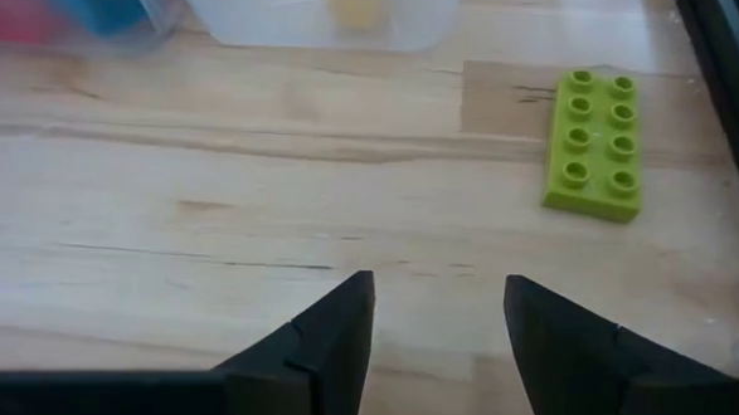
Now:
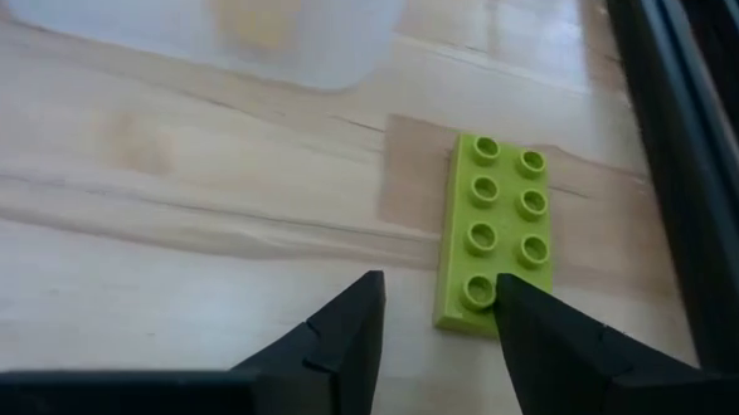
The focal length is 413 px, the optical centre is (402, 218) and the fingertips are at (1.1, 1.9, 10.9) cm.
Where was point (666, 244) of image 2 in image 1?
[724, 128]
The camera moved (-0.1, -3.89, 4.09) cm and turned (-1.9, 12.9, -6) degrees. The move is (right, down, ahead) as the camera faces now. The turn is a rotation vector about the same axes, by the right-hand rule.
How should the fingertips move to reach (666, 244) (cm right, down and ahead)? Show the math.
Match in image 1: (724, 128)
Lens distortion: small
Corrected for the turn = (724, 128) rotated by (1.9, -12.9, 6) degrees = (603, 152)
Shift in y = 152 - 244 = -92 px
Pixels from centre = 152 - 218 = -66 px
Depth = (focal length · move down - pixels from centre · move ahead) / shift = (413 · (-3.89) - (-66) · 4.09) / (-92) = (-1606.57 - (-269.94)) / (-92) = -1336.63 / (-92) = 14.5 cm
Right of the camera ≈ 9.4 cm
Down from the camera ≈ 0.9 cm
Offset = (right, down, depth) - fingertips = (9.4, 0.9, 14.5) - (1.1, 1.9, 10.9) = (8.3, -1.0, 3.6) cm
Would closing now pinch that exact spot? no
